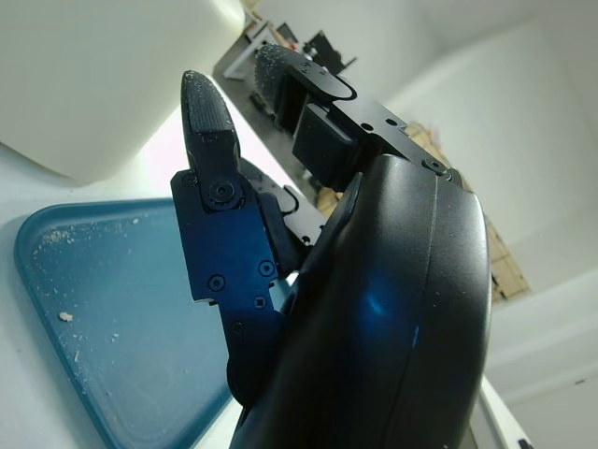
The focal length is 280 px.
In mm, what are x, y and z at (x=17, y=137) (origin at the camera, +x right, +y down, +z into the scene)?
(-147, -45, 148)

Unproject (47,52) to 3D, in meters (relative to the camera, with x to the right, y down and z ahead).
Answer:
(-0.113, -0.078, 0.128)

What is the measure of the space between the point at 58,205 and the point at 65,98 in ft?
0.183

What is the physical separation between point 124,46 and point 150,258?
0.123 meters

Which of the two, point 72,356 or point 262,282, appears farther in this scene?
point 72,356

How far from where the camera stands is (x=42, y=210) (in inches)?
5.59

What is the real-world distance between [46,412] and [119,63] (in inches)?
6.19

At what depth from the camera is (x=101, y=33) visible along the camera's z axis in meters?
0.127

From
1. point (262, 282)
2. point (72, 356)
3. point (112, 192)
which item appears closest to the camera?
point (262, 282)

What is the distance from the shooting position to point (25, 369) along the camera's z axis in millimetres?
111

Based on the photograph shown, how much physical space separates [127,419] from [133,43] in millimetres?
177

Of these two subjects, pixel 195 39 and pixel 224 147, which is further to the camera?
pixel 195 39

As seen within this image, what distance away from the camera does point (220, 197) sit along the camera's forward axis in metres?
0.076

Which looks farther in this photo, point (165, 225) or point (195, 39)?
point (165, 225)

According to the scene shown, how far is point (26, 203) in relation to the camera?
14.6 centimetres

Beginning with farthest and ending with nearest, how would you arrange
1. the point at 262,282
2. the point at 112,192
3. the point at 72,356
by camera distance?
1. the point at 112,192
2. the point at 72,356
3. the point at 262,282

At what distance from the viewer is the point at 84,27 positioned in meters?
0.124

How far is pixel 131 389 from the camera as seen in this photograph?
13.8 centimetres

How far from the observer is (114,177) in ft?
0.672

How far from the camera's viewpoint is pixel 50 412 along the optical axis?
0.110 metres

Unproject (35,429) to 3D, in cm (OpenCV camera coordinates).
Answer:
(-9.8, 8.1, 10.3)

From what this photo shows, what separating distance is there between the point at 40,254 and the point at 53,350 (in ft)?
0.152

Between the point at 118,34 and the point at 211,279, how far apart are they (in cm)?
12.9
